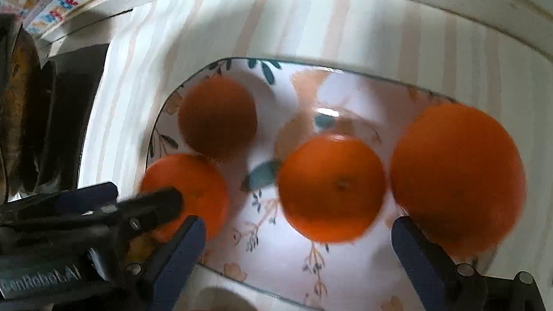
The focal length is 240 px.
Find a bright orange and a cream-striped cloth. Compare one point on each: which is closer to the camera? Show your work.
Bright orange: at (331, 182), depth ≈ 11.9 cm
Cream-striped cloth: at (441, 63), depth ≈ 16.3 cm
Depths: 11.9 < 16.3
Closer: bright orange
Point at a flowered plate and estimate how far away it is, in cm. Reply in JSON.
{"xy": [355, 280], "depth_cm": 15.2}
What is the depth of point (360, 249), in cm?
15.6
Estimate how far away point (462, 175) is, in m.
0.085
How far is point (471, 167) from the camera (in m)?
0.084
